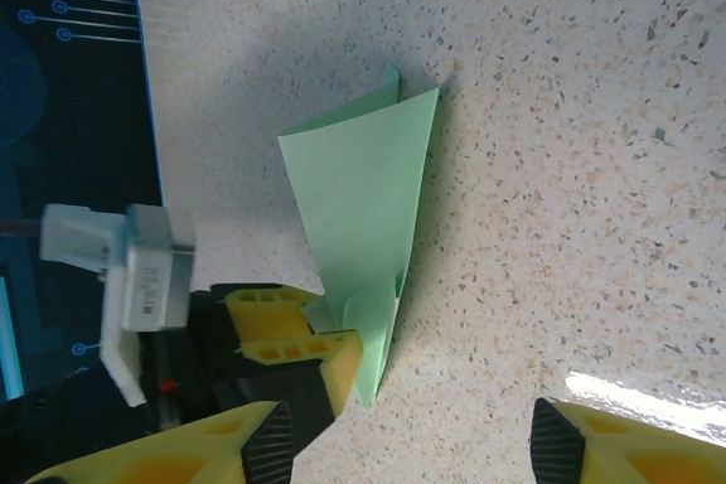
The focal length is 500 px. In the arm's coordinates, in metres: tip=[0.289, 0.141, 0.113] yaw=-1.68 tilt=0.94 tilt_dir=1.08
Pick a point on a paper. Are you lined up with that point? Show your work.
Paper: pixel (357, 158)
Spot straight below the gripper: (671, 315)
Error right in the picture ≈ -0.144 m
Error up in the picture ≈ 0.053 m
Picture right, in the arm's axes = (cos(yaw), sin(yaw)) = (cos(-1.68), sin(-1.68)) = (-0.109, -0.994)
Picture up, in the arm's axes = (-sin(yaw), cos(yaw)) = (0.994, -0.109)
Move = error right × picture right + error up × picture up = -0.144 × (-0.109, -0.994) + 0.053 × (0.994, -0.109) = (0.068, 0.137) m
Goal = tip + move = (0.289, 0.141) + (0.068, 0.137) = (0.357, 0.278) m
Length of the move = √(0.068² + 0.137²) = 0.153 m
Lined up (within 0.02 m)? 0.153 ≥ 0.02, so no
